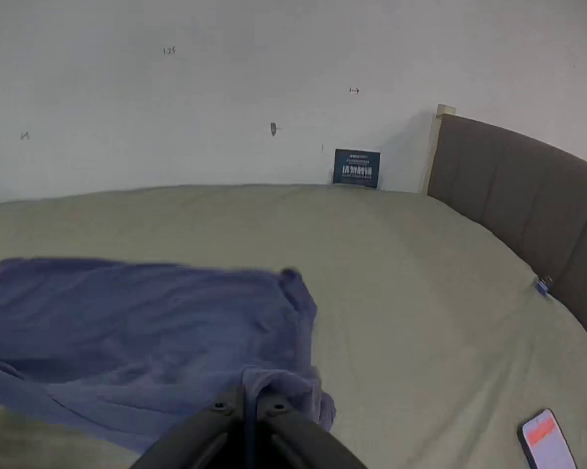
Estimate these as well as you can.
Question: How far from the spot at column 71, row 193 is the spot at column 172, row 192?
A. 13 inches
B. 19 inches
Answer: B. 19 inches

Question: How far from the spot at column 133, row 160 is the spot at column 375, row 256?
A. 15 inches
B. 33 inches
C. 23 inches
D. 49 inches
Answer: B. 33 inches

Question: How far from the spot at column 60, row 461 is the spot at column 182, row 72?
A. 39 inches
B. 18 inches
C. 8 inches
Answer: A. 39 inches

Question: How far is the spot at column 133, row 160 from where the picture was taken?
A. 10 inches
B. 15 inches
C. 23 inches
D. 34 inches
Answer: D. 34 inches

